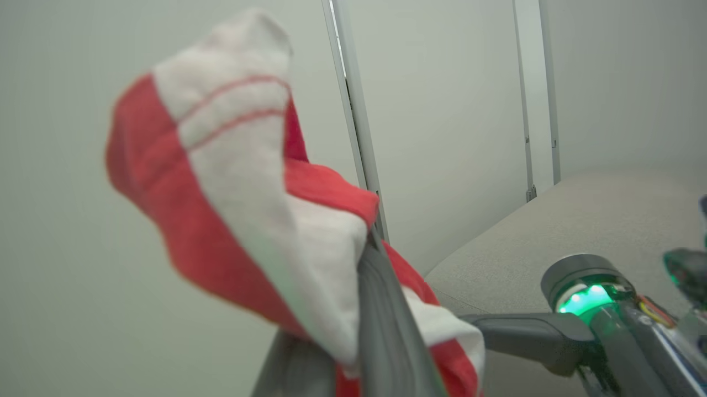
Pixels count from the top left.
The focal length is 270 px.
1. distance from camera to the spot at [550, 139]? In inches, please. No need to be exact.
50 inches
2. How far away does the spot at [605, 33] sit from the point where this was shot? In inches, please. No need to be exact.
37 inches
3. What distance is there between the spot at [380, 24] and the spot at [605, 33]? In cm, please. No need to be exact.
87 centimeters
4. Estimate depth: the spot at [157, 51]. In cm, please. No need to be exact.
49 centimeters
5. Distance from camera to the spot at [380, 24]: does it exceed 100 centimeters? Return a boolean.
false
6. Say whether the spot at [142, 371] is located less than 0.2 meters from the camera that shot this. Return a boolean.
false
